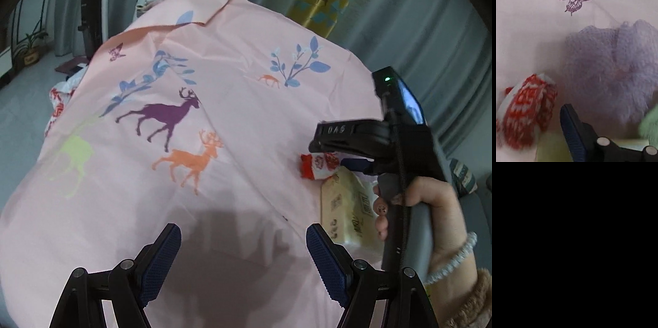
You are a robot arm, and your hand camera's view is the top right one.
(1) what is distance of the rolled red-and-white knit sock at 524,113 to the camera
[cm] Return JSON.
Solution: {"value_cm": 10.3}
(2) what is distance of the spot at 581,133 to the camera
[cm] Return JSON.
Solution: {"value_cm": 8.7}
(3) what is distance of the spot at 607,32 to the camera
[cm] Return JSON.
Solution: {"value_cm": 17.0}
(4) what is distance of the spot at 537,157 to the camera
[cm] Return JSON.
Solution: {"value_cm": 10.7}
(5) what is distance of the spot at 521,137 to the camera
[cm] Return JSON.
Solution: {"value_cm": 9.9}
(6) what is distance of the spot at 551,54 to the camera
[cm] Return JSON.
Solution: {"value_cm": 18.2}
